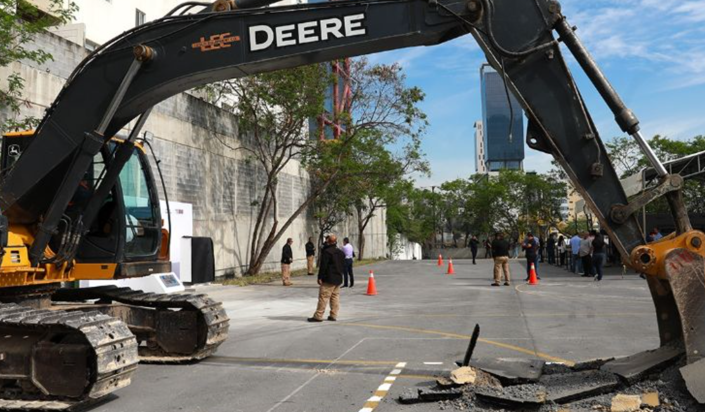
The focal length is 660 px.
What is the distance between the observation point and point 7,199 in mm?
7712

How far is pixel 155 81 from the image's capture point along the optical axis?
7669 millimetres

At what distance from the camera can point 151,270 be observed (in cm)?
893

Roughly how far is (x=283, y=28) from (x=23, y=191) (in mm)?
3616

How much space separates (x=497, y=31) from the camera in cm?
729

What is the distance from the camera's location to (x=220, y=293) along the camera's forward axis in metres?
21.2

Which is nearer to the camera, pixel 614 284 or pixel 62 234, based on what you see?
pixel 62 234

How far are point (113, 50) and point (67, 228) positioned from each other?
223 cm

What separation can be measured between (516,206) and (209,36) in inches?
2547

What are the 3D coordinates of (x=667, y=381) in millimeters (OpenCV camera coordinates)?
(3117, 1737, 6673)

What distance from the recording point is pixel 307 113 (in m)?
26.9

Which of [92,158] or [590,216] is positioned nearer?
[92,158]

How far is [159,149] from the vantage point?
75.1ft

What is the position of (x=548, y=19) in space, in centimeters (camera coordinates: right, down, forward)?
(213, -203, 725)

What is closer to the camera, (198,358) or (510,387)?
(510,387)

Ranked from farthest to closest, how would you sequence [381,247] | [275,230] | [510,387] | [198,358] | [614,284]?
[381,247] > [275,230] > [614,284] > [198,358] > [510,387]

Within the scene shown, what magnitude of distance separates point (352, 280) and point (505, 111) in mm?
17719

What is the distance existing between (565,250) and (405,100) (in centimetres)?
1242

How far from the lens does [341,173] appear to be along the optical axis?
3461 centimetres

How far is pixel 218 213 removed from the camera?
27.5 m

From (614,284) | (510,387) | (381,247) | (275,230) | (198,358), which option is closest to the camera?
(510,387)

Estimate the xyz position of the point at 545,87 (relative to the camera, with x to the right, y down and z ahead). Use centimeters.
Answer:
(210, -130, 728)

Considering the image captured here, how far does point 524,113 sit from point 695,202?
1739 inches
